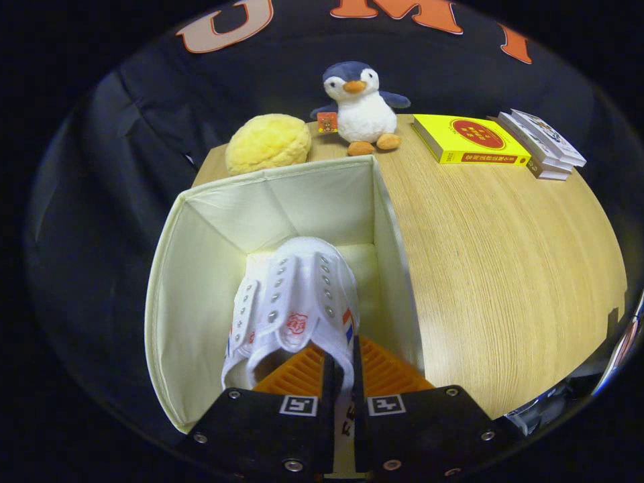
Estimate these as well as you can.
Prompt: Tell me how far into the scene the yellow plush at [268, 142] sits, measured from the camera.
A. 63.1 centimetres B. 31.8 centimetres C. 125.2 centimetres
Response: B.

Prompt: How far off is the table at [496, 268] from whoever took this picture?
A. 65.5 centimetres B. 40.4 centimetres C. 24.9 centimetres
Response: C.

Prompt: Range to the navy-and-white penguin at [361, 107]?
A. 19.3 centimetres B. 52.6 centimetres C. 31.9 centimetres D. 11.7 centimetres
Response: C.

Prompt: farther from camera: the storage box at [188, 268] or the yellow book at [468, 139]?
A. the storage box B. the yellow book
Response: B.

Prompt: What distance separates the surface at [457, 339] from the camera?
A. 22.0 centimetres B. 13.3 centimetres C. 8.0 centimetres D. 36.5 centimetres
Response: A.

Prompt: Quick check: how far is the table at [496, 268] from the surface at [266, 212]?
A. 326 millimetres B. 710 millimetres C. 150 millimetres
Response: A.

